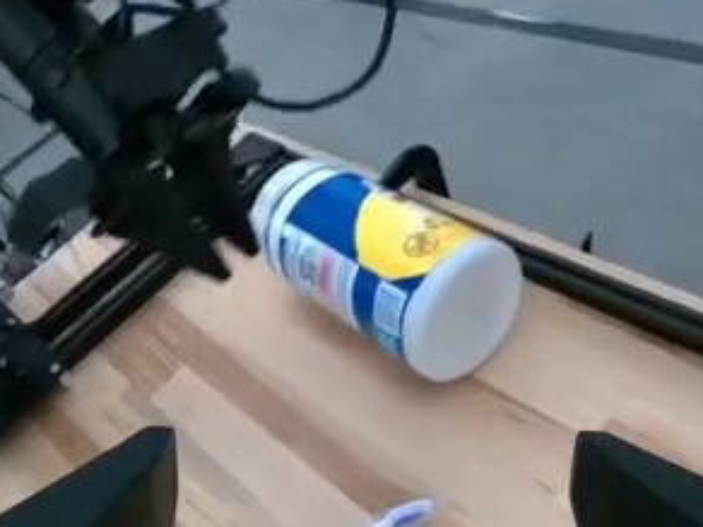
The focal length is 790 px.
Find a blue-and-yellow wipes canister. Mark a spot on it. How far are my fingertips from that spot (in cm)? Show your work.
Where the fingertips would meet: pixel (379, 463), depth: about 10.9 cm
Blue-and-yellow wipes canister: pixel (396, 263), depth: about 54.1 cm
Ahead = object depth - fingertip depth = 54.1 - 10.9 = 43.2 cm
Right of the fingertips: about 5.4 cm
Down from the fingertips: about -6.4 cm
Straight-line distance = sqrt(ahead^2 + right^2 + down^2) = sqrt(43.2^2 + 5.4^2 + (-6.4)^2) = 44.0 cm
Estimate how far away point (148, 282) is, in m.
0.776
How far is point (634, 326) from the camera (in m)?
0.565
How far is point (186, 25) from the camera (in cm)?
40.7
